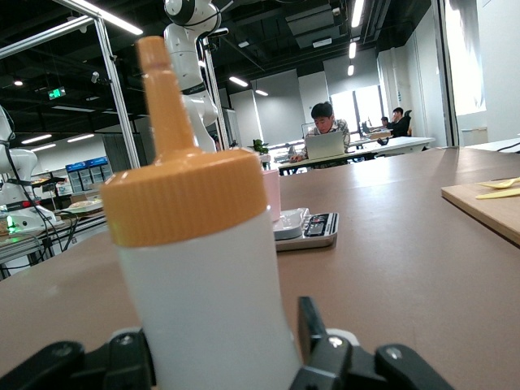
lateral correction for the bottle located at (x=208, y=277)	0.5 cm left
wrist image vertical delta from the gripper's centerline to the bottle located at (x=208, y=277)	4.4 cm up
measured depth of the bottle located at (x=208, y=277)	9.1 cm
